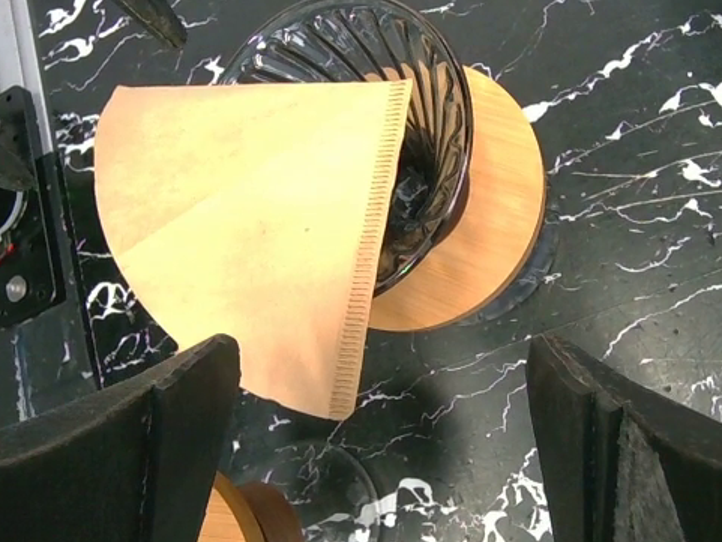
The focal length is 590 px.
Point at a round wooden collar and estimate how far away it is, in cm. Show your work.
Position in the image: (484, 251)
Opposite edges: (431, 327), (520, 109)
Size in the image = sqrt((520 - 431)^2 + (327 - 109)^2) = 235 px
Actual size ≈ 9.6 cm
Depth = focal length * actual size / size in the image = 590 * 9.6 / 235 = 24.1 cm
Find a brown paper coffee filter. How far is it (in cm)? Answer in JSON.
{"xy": [243, 194], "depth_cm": 19.6}
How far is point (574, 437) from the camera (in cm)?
11.0
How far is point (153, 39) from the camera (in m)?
0.458
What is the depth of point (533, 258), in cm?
33.7
